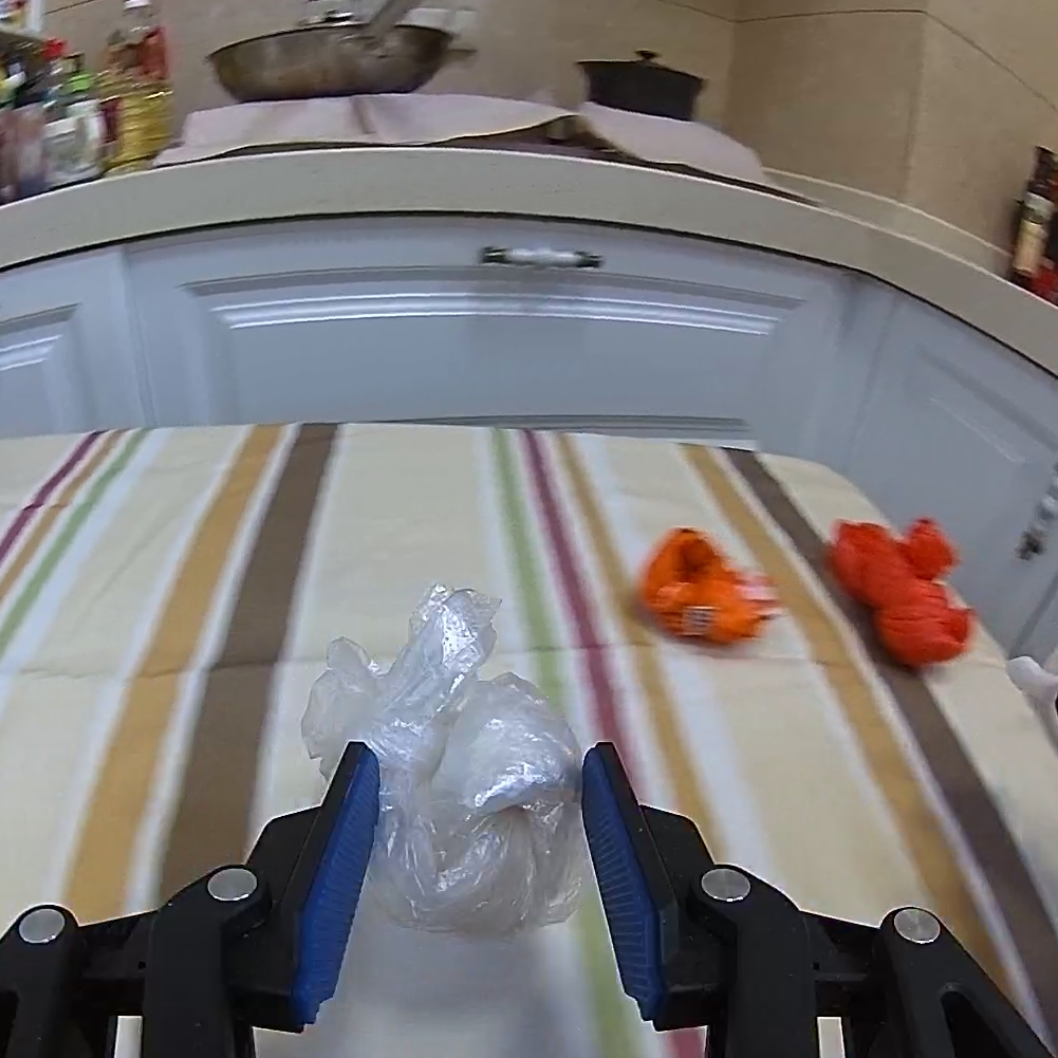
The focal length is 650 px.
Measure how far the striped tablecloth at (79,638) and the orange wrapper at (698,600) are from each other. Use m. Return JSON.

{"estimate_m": 0.263}

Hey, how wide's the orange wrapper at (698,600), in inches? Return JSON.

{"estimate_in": 2.2}

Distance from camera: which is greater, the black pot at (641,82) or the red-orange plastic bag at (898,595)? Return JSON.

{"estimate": "black pot"}

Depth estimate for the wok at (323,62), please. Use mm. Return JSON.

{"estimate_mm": 523}

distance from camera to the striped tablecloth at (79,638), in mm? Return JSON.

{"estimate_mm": 245}

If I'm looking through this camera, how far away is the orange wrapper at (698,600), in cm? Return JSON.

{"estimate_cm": 25.4}

